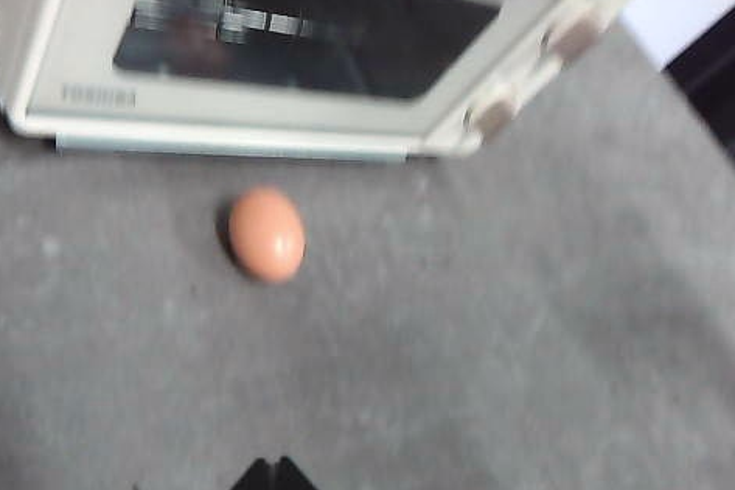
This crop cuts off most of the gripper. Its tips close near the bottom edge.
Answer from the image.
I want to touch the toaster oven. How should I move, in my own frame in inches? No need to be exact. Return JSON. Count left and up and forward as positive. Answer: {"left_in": -1, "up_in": 3, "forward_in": 13}
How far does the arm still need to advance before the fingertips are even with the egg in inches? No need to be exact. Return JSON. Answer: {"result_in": 12}
